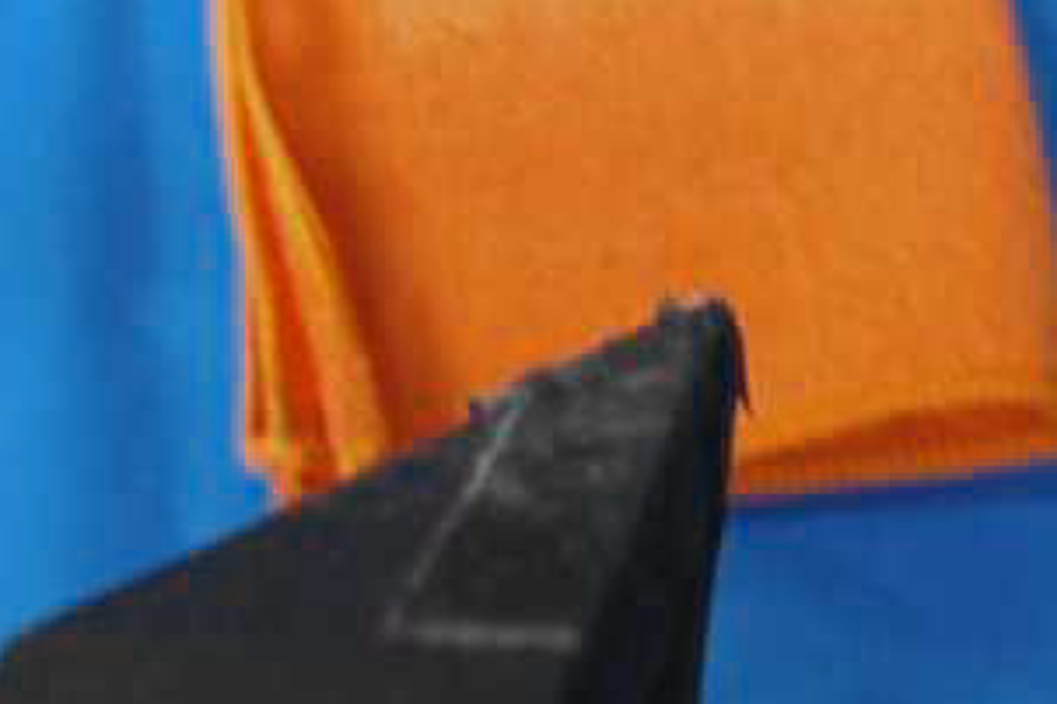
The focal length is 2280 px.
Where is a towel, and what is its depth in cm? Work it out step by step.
Pixel: (582, 47)
Edge pixels: (224, 153), (1031, 98)
Apparent size = sqrt((1031 - 224)**2 + (153 - 98)**2) = 809 px
Physical size ~ 14.2 cm
Distance from the camera = focal length * physical size / apparent size = 2280 * 14.2 / 809 = 40.0 cm
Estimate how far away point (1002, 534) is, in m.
0.37
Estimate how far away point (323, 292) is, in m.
0.38
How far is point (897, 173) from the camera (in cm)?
39.6
